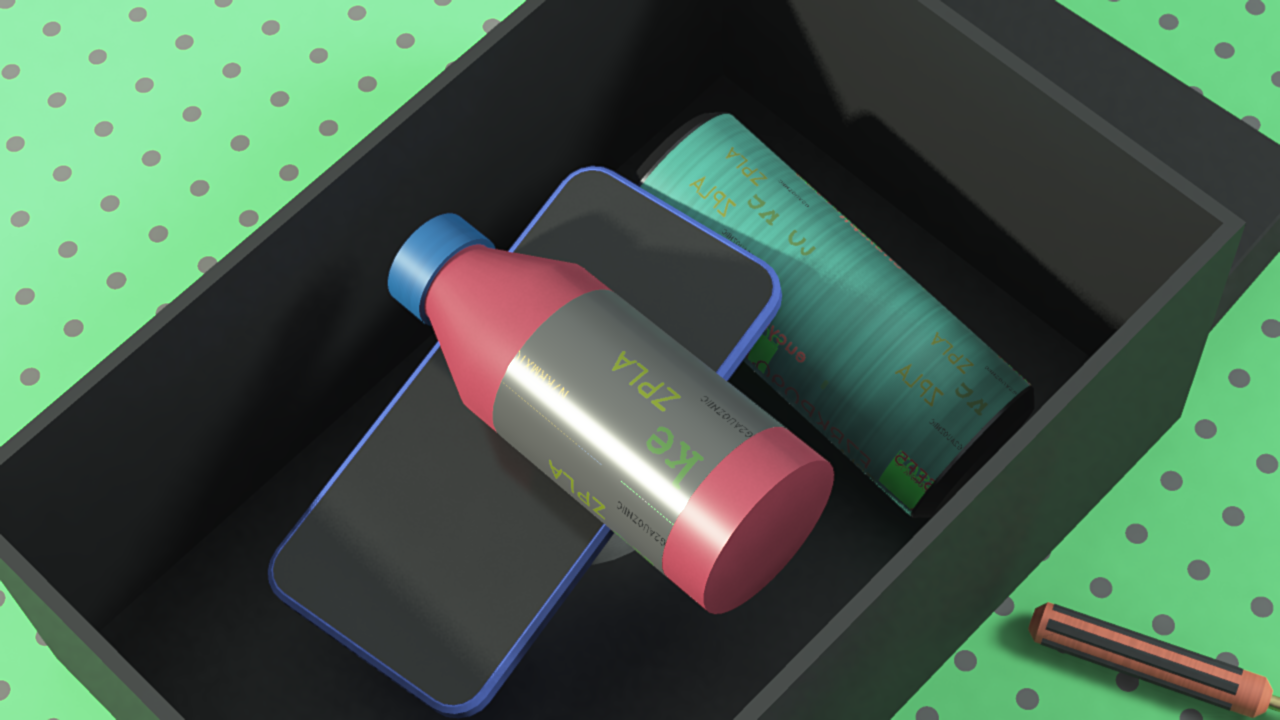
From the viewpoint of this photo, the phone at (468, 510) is 27.5 inches away.
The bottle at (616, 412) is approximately 2.0 inches in width.
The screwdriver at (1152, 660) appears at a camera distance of 28.6 inches.
